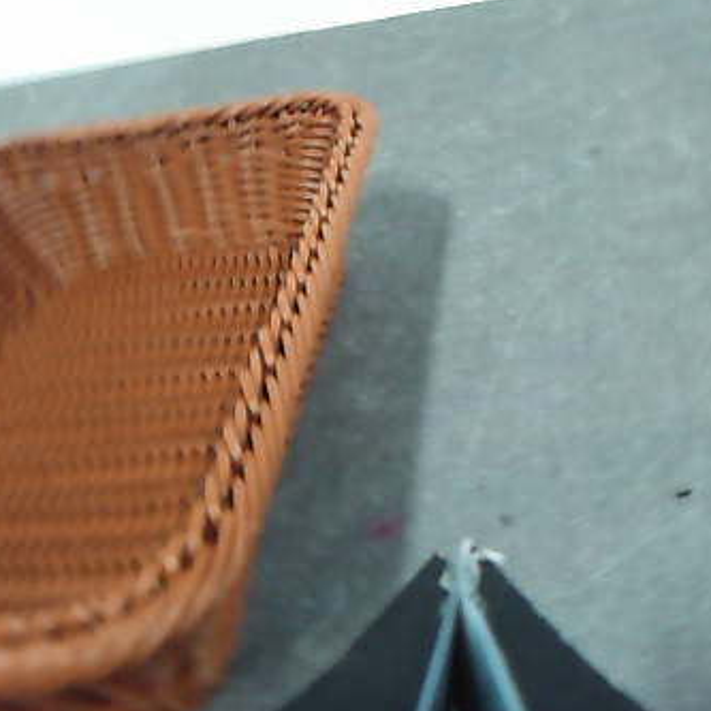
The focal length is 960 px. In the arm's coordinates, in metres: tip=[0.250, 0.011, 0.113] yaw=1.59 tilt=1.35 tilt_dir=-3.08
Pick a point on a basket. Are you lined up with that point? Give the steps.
Basket: pixel (50, 436)
Going straight down, the gripper lands: below the image
Error right in the image ≈ -0.162 m
Error up in the image ≈ 0.173 m
Image right, in the arm's axes = (cos(yaw), sin(yaw)) = (cos(1.59), sin(1.59)) = (-0.019, 1.000)
Image up, in the arm's axes = (-sin(yaw), cos(yaw)) = (-1.000, -0.019)
Move = error right · image right + error up · image up = -0.162 · (-0.019, 1.000) + 0.173 · (-1.000, -0.019) = (-0.170, -0.165) m
Target = tip + move = (0.250, 0.011) + (-0.170, -0.165) = (0.080, -0.154) m
Distance to move = √((-0.170)² + (-0.165)²) = 0.237 m
Lined up (within 0.02 m)? 0.237 ≥ 0.02, so no
